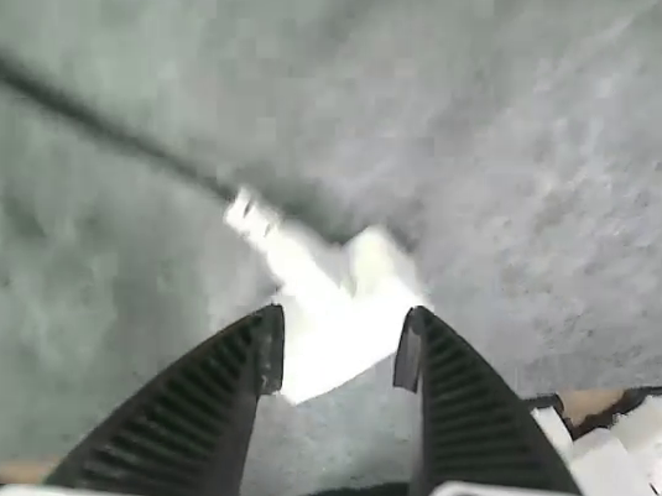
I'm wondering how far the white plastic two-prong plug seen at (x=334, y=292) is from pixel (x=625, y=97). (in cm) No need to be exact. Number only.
10
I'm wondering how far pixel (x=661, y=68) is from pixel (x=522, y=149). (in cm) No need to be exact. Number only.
4
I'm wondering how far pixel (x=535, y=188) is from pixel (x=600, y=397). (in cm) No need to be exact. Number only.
12
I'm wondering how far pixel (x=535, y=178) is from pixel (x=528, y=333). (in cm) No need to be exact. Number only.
6
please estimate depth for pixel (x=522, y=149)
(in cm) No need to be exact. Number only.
16
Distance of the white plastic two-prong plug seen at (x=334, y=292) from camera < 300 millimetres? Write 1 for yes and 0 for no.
1
